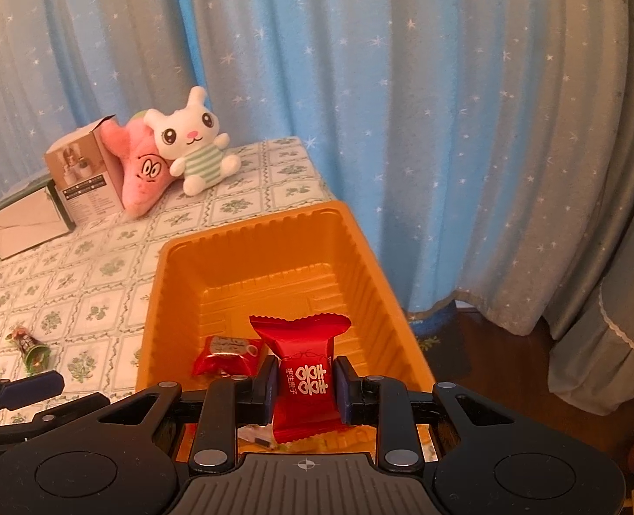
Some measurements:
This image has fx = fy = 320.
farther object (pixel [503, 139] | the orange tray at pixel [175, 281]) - pixel [503, 139]
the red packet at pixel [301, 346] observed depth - 13 centimeters
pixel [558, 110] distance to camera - 61 centimeters
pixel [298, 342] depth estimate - 13 centimeters
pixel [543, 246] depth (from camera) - 83 centimeters
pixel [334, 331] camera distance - 13 centimeters
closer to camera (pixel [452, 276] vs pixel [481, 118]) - pixel [481, 118]
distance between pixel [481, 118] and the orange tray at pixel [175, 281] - 78 centimeters
